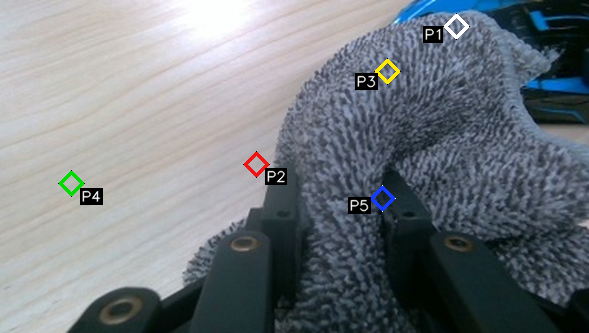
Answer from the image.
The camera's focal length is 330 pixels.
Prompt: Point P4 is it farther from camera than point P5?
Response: Yes.

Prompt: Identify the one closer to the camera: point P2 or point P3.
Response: Point P3.

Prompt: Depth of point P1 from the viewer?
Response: Around 8.8 centimeters.

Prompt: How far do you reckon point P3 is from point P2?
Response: Around 7.2 centimeters.

